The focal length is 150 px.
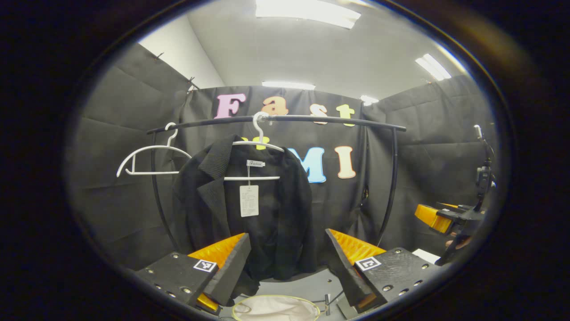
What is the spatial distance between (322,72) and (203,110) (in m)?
2.457

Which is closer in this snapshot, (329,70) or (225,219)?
(225,219)

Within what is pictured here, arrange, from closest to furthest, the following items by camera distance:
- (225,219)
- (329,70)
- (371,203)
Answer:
1. (225,219)
2. (371,203)
3. (329,70)

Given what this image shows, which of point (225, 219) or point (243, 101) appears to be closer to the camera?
point (225, 219)

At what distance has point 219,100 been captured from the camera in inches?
44.54

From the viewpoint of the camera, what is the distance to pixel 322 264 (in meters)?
0.777

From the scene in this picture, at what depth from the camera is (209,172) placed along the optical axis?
0.207m

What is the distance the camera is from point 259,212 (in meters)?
0.355

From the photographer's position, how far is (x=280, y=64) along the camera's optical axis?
7.155 feet

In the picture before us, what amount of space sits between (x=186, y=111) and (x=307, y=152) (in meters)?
1.197

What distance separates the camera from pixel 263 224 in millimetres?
358

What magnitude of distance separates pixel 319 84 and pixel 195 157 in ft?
10.743

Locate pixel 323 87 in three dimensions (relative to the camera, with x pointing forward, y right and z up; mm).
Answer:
(2749, 894, 1952)

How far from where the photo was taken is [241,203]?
1.066 ft

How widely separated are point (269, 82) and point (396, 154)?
317.7 cm

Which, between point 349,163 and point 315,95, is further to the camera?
point 315,95

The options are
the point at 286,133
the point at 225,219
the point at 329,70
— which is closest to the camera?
the point at 225,219

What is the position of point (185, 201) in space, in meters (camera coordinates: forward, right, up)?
(0.212, -0.188, -0.085)

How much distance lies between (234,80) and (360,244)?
142.44 inches

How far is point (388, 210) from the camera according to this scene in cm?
33.9

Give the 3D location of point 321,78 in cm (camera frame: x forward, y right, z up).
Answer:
(246.7, 78.5, 203.4)

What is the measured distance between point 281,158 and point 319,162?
661 mm

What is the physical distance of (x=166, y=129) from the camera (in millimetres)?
350
